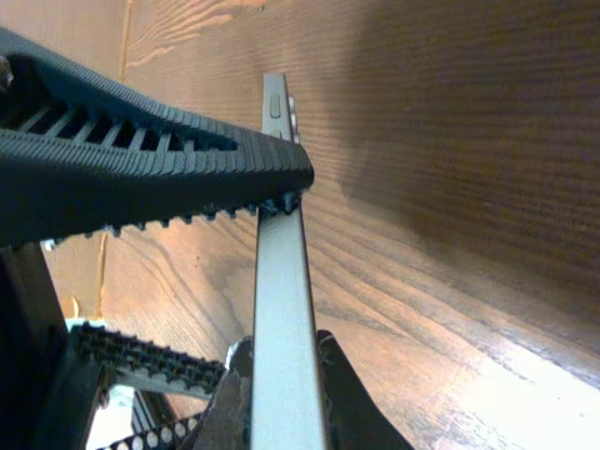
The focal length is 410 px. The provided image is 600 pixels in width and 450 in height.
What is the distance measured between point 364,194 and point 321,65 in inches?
3.39

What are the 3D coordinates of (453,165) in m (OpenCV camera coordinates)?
(0.060, -0.024, 0.164)

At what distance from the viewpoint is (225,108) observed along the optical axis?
34.1 centimetres

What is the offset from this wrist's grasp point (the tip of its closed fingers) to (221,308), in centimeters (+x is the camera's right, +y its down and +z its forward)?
(-5.7, 3.3, 22.9)

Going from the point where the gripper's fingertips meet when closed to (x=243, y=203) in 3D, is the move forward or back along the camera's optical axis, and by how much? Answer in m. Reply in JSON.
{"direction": "back", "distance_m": 0.017}

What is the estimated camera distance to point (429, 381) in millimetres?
168

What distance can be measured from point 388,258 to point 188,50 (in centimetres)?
35.1

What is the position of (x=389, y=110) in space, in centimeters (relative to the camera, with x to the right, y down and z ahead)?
(4.2, -5.4, 19.2)

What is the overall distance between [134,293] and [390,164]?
47.0cm

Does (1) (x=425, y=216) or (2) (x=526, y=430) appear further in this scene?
(1) (x=425, y=216)

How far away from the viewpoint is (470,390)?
153mm

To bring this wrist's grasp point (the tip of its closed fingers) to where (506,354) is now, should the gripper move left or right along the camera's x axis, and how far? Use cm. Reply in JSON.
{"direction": "right", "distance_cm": 7.7}

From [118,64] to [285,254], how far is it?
0.729m

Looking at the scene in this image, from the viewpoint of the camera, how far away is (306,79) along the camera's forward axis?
248mm

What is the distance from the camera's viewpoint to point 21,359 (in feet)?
0.372

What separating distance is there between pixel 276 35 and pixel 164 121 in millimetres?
226

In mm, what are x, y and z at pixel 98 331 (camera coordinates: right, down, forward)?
(-70, 37, 136)

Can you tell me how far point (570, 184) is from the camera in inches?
5.13

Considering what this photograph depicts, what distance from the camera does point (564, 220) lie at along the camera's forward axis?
5.16 inches

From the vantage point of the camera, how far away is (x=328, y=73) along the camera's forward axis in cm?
23.1

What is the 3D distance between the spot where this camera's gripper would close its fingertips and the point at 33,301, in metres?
0.076

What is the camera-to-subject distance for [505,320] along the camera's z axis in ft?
0.474

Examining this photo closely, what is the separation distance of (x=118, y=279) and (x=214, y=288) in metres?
0.375

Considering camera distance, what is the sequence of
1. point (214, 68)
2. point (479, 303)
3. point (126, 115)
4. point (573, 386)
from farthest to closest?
1. point (214, 68)
2. point (479, 303)
3. point (573, 386)
4. point (126, 115)

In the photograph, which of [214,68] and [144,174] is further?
[214,68]

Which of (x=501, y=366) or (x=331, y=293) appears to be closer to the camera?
(x=501, y=366)

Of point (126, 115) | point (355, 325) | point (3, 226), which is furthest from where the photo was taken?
point (355, 325)
